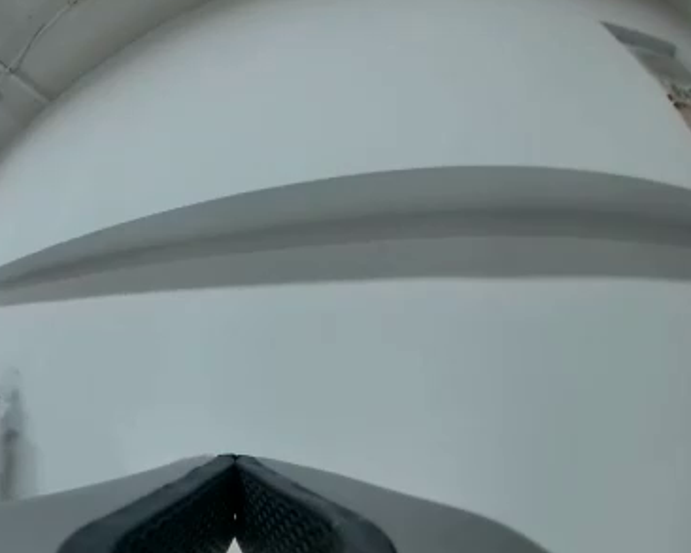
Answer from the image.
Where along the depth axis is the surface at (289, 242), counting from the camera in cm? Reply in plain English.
The camera is separated from the surface at (289, 242) by 70 centimeters.
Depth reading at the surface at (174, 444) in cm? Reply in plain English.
The camera is separated from the surface at (174, 444) by 53 centimeters.
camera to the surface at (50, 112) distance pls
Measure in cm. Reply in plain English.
The surface at (50, 112) has a depth from the camera of 120 centimeters.
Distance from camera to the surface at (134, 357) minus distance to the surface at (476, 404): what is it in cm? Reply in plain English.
In this image, the surface at (134, 357) is behind the surface at (476, 404) by roughly 8 centimeters.
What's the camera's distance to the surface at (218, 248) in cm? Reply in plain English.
The distance between the camera and the surface at (218, 248) comes out to 72 centimeters.
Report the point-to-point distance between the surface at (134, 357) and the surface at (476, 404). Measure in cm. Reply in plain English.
The direct distance between the surface at (134, 357) and the surface at (476, 404) works out to 84 centimeters.
